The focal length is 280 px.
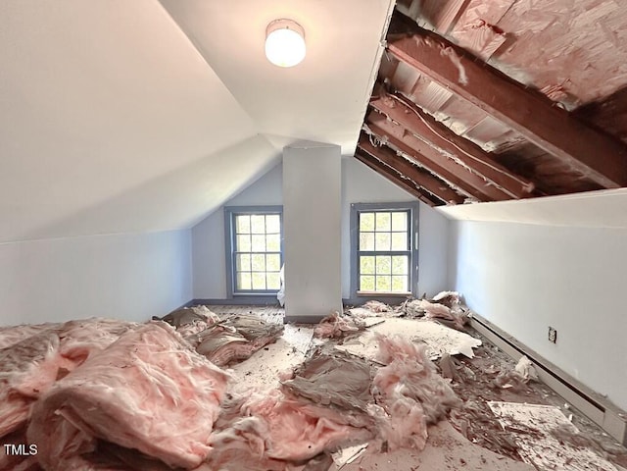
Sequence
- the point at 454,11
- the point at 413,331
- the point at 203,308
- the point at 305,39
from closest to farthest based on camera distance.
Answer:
the point at 454,11 < the point at 305,39 < the point at 413,331 < the point at 203,308

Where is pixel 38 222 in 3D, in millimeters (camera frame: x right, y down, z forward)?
(-1782, -86, 1842)

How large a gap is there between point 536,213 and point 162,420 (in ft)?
8.84

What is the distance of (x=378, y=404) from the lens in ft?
5.68

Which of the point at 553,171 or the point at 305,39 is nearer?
the point at 305,39

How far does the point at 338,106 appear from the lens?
6.95 feet

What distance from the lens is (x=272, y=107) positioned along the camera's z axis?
214 cm

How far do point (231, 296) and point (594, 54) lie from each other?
4.36m

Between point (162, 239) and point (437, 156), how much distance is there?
3.31 meters

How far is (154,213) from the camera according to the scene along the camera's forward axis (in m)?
2.93

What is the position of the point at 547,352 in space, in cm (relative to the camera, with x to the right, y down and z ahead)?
(184, 92, 223)

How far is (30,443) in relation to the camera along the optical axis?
1090 mm

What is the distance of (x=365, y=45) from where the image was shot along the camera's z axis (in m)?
1.39

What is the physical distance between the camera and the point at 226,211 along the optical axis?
4.33 m

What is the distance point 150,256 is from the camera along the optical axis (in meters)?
3.40

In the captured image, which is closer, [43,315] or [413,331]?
[43,315]

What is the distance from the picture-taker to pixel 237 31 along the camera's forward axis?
1298 millimetres

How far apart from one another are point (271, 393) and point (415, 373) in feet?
3.24

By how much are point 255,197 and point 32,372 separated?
10.9ft

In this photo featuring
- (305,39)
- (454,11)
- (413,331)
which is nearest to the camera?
(454,11)

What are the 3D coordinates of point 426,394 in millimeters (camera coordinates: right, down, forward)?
(726, 1022, 1823)

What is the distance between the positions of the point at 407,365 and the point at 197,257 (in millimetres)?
3488

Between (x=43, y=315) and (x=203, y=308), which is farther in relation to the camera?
(x=203, y=308)
